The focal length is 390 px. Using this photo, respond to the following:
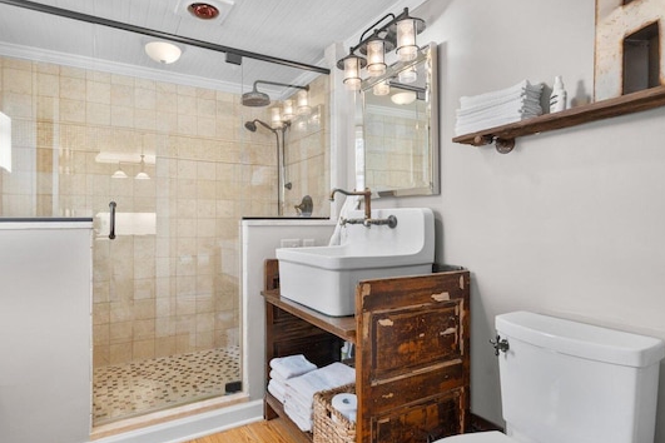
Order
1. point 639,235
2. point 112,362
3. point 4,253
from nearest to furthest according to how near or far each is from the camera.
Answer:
point 639,235
point 4,253
point 112,362

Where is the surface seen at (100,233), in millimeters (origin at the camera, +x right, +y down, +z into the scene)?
(-1260, 64, 2039)

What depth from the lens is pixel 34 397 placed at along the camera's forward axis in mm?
1600

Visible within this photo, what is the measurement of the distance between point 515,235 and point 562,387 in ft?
1.88

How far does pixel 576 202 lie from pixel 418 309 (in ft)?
2.14

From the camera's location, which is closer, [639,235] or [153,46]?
[639,235]

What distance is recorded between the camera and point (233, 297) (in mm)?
2270

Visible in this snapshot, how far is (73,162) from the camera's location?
6.76 feet

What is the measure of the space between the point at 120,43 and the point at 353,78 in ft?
4.31

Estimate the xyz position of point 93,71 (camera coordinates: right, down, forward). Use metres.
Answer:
(-1.40, -0.87, 2.19)

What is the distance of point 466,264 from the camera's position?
5.71ft

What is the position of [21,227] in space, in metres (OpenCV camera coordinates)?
(-1.33, 0.02, 1.59)

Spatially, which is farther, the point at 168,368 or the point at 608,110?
the point at 168,368

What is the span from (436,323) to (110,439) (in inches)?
61.4

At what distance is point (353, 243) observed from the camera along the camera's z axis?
2.13 metres

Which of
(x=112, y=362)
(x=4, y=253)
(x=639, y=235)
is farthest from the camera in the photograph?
(x=112, y=362)

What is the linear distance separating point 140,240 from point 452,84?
1910 mm

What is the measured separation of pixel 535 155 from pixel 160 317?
2.22m

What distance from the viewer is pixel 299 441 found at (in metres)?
1.79

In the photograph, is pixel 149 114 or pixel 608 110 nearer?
pixel 608 110

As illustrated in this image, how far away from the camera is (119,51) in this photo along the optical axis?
2160 mm

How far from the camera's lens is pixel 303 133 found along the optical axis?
2.53 m

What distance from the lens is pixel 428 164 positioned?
188 centimetres
